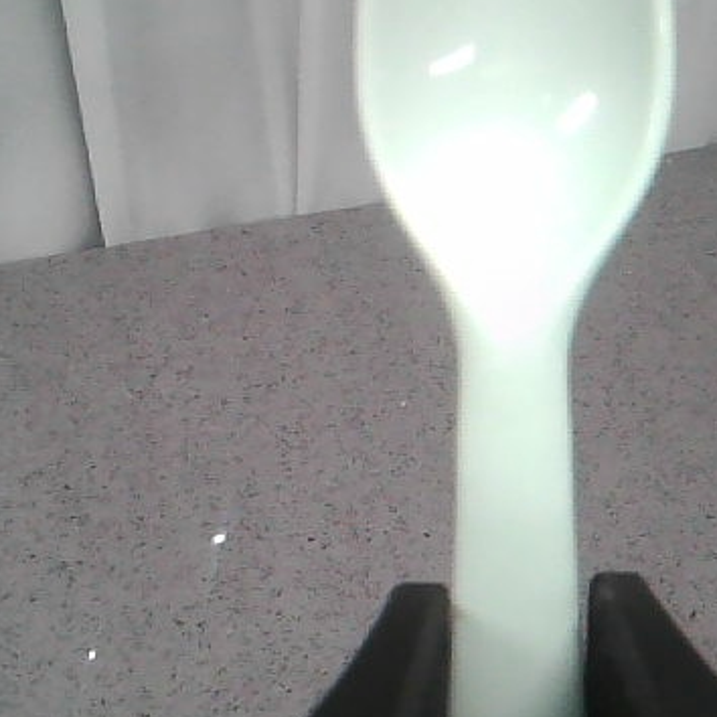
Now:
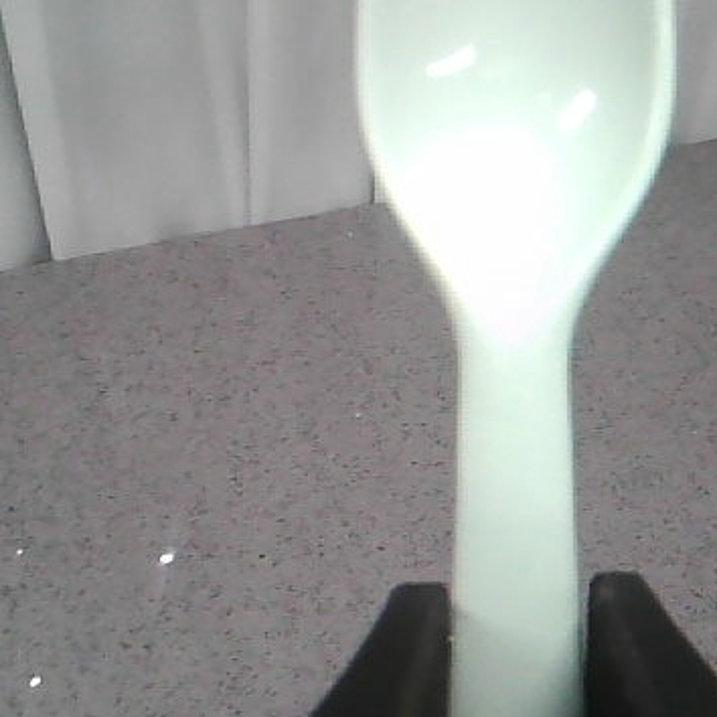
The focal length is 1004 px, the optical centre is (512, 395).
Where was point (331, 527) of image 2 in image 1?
[378, 513]
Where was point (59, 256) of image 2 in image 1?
[111, 241]
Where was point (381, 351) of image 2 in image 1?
[427, 341]
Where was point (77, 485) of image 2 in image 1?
[131, 465]
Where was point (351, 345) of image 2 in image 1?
[397, 335]
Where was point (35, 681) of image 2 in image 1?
[92, 654]
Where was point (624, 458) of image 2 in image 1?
[668, 453]
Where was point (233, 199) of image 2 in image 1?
[281, 189]
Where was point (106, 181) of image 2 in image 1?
[160, 168]
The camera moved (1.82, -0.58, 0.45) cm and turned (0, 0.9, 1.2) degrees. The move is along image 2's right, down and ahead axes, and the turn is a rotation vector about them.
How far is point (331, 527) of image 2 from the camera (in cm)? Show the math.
Same point in image 1: (378, 513)
Lens distortion: small
Corrected for the turn = (378, 513) rotated by (0, -0.9, -1.2) degrees = (364, 516)
Shift in x = 364 − 331 = 33 px
Pixels from centre = 364 − 512 = -148 px
Depth = (focal length × move right − pixels from centre × move ahead) ÷ shift = (1004 × 1.82 − (-148) × 0.45) ÷ 33 = (1827.28 − (-66.6)) ÷ 33 = 1893.88 ÷ 33 = 57.4 cm
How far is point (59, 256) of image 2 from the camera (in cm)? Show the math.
Same point in image 1: (111, 241)
Lens distortion: small
Corrected for the turn = (111, 241) rotated by (0, -0.9, -1.2) degrees = (89, 249)
Shift in x = 89 − 59 = 30 px
Pixels from centre = 89 − 512 = -423 px
Depth = (focal length × move right − pixels from centre × move ahead) ÷ shift = (1004 × 1.82 − (-423) × 0.45) ÷ 30 = (1827.28 − (-190.35)) ÷ 30 = 2017.63 ÷ 30 = 67.3 cm
